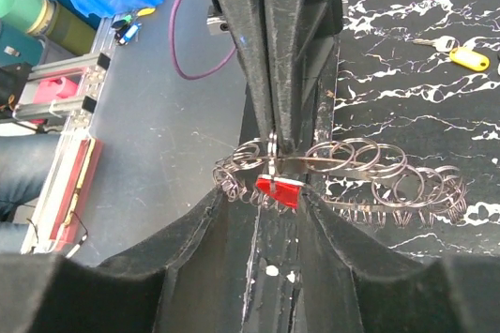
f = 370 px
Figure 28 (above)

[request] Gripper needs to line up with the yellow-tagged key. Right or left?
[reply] right
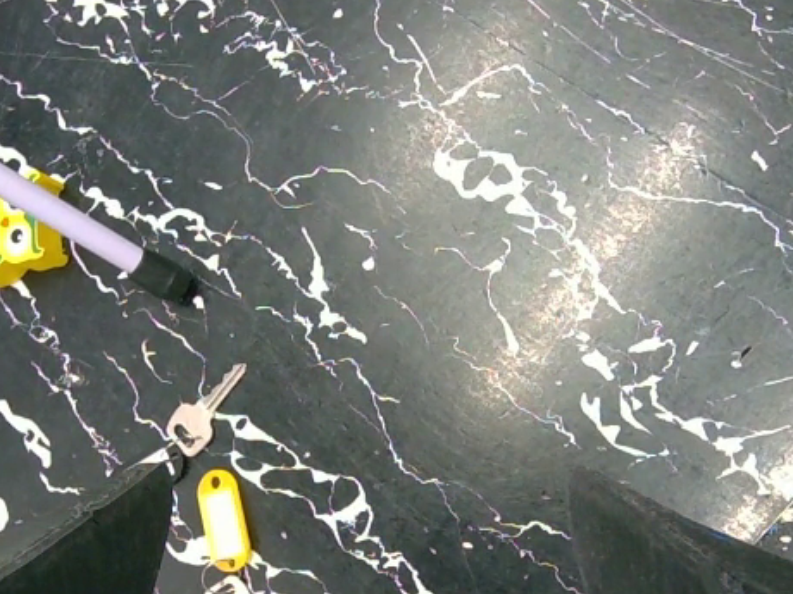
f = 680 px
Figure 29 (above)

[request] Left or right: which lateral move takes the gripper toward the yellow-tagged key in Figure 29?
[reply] left
